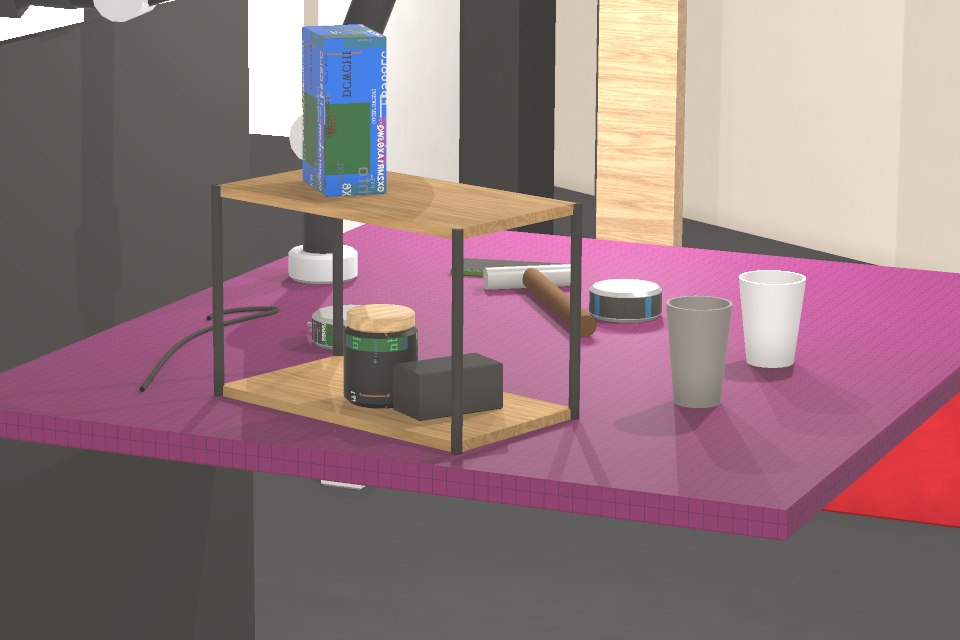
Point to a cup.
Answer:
[698,348]

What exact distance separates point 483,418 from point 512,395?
98 mm

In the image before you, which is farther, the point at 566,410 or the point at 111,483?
the point at 111,483

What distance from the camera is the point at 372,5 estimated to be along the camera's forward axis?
12.175 ft

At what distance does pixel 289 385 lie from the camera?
3260 millimetres

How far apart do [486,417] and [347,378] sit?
0.500 ft

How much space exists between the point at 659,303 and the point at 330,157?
611mm

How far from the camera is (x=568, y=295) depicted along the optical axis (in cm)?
373.6

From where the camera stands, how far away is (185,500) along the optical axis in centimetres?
418.8

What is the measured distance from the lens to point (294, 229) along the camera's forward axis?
7.443m

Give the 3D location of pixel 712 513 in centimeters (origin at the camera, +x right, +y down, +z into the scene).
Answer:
(21.7, 18.1, 289.5)

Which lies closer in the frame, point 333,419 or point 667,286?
point 333,419

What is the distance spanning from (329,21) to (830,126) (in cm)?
228.7

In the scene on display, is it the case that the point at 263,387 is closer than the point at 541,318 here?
Yes

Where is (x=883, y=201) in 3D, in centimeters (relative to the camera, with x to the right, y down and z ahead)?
(91.6, -26.9, 704.4)

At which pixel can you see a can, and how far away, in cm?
[625, 300], 358.9 cm

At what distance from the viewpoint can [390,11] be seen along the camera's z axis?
372.8 cm

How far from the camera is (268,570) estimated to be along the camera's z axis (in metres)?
4.851

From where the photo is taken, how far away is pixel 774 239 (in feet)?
24.139
